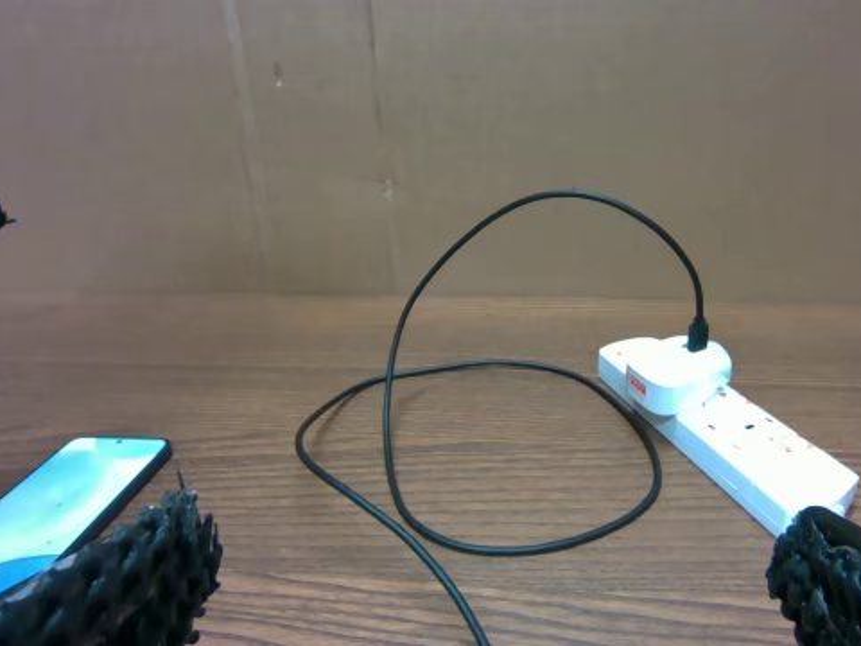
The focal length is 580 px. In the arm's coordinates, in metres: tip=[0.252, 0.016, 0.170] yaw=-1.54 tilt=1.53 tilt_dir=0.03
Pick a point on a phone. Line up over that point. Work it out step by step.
Phone: pixel (67, 501)
Where the gripper would land: below the image
Offset right in the image ~ -0.272 m
Offset up in the image ~ 0.194 m
Image right, in the arm's axes = (cos(yaw), sin(yaw)) = (cos(-1.54), sin(-1.54)) = (0.031, -1.000)
Image up, in the arm's axes = (-sin(yaw), cos(yaw)) = (1.000, 0.031)
Move = offset right * image right + offset up * image up = -0.272 * (0.031, -1.000) + 0.194 * (1.000, 0.031) = (0.186, 0.278) m
New position = tip + move = (0.252, 0.016) + (0.186, 0.278) = (0.438, 0.294) m
Distance to move = sqrt(0.186**2 + 0.278**2) = 0.334 m
Lined up to begin with (within 0.02 m)? 0.334 >= 0.02, so no
